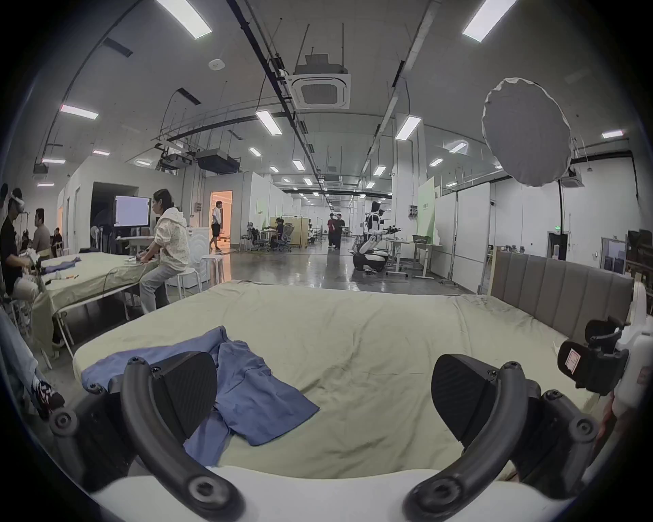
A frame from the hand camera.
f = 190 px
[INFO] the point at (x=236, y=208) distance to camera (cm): 684.5
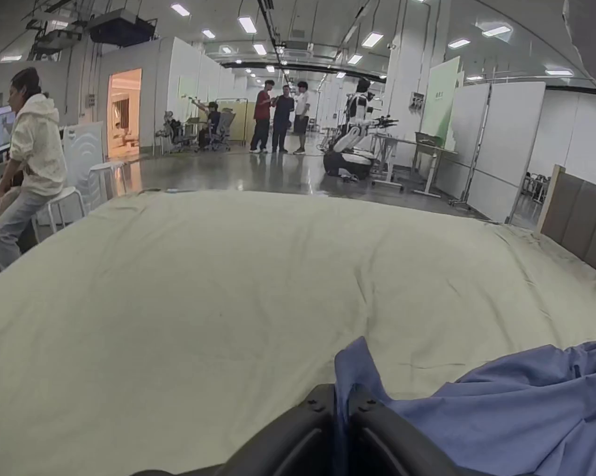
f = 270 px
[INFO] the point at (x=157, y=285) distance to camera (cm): 41.0
